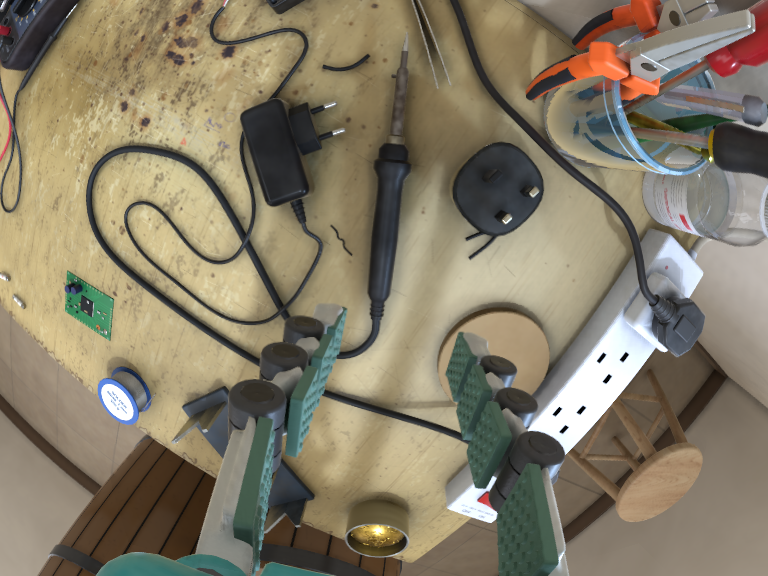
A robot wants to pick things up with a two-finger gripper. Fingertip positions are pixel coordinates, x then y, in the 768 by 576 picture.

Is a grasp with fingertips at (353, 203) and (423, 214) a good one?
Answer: Yes

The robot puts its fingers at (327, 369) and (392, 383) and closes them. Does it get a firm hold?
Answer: No

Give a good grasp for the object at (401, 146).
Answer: [[358, 204], [417, 217]]

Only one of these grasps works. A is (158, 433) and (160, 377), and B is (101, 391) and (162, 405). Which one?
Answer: B

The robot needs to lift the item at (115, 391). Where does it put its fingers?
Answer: [[105, 363], [151, 419]]

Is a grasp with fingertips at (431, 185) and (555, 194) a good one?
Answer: Yes

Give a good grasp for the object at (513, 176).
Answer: [[485, 250], [504, 125]]

